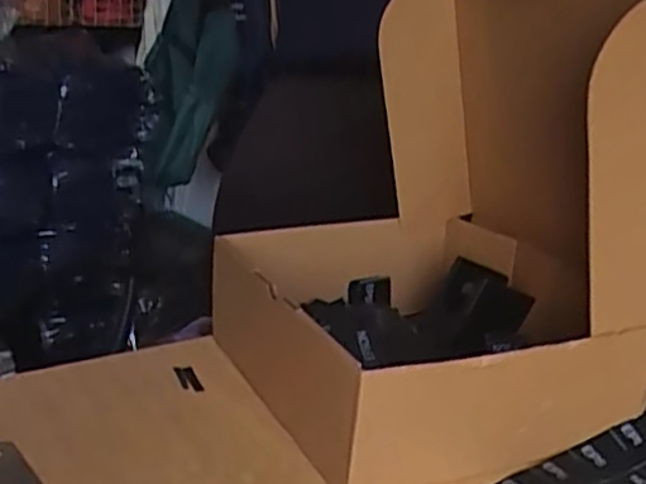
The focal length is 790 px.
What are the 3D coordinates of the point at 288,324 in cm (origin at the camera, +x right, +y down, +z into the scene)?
(-2.6, 6.1, 59.3)

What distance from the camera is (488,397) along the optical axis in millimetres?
552

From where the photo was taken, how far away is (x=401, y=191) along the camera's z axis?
80.3 cm

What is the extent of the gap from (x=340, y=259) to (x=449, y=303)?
0.12m

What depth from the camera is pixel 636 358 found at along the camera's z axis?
60.9cm

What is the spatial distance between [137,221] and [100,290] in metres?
0.15

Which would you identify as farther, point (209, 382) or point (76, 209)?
point (76, 209)

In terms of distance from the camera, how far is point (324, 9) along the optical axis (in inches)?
49.13

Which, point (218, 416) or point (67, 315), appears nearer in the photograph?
point (218, 416)

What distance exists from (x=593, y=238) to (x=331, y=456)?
0.748ft

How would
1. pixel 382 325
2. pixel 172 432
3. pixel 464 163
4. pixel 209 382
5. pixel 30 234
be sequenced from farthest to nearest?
pixel 30 234 > pixel 464 163 > pixel 382 325 > pixel 209 382 > pixel 172 432

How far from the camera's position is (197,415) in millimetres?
623

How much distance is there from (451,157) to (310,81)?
57.1 cm

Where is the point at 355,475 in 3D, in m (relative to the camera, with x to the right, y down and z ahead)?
(0.021, 0.155, 0.534)

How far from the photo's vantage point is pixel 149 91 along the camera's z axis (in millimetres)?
1455

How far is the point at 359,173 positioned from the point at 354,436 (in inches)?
46.57

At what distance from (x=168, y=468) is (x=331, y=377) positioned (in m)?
0.14

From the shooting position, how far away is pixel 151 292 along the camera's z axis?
158.8 centimetres

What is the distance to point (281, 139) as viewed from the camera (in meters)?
1.50

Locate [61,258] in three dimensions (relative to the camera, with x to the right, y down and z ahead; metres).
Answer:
(-0.502, 0.032, 1.483)

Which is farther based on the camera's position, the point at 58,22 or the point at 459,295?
the point at 58,22

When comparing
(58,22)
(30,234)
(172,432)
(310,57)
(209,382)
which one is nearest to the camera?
(172,432)

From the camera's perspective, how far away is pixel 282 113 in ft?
4.61
